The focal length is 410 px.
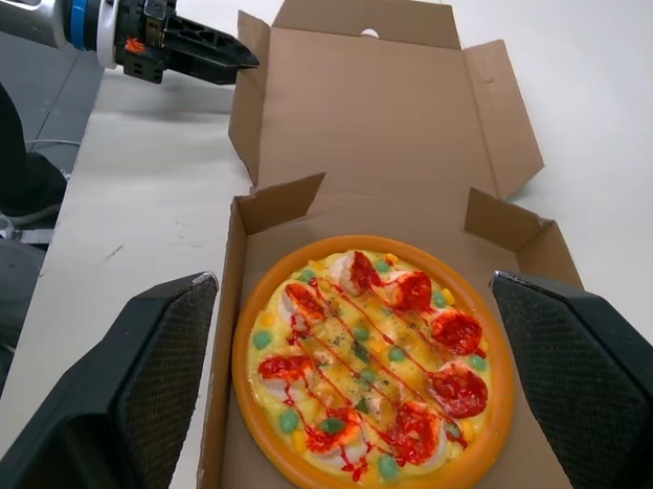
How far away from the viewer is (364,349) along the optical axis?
9.86 inches

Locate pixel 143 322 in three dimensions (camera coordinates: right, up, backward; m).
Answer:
(-0.031, -0.013, -0.070)

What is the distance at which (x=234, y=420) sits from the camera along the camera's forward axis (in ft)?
0.768

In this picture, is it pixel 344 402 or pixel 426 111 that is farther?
pixel 426 111

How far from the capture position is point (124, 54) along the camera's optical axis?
1.081ft

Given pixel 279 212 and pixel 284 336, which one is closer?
pixel 284 336

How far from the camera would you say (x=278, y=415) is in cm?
22.4

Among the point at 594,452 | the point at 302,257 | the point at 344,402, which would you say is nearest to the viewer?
the point at 594,452

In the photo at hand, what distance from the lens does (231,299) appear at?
25.7cm

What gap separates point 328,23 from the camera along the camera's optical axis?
448 millimetres

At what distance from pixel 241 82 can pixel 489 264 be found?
0.259 metres

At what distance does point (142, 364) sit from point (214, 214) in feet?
0.862

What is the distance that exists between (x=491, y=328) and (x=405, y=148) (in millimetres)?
181

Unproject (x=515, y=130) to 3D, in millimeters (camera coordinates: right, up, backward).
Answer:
(175, 106, -379)

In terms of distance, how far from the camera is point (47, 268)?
27.8cm

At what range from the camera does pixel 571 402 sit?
72 mm

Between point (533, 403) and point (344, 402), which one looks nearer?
point (533, 403)

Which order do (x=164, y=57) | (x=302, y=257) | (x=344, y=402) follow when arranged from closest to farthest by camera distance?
(x=344, y=402) < (x=302, y=257) < (x=164, y=57)

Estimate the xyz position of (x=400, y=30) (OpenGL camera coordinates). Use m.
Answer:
(0.082, 0.238, -0.455)

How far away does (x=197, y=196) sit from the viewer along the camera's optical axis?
0.322 metres

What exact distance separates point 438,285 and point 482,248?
0.222 ft

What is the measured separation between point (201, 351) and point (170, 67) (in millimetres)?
336

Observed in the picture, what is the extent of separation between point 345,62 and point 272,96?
0.098 m
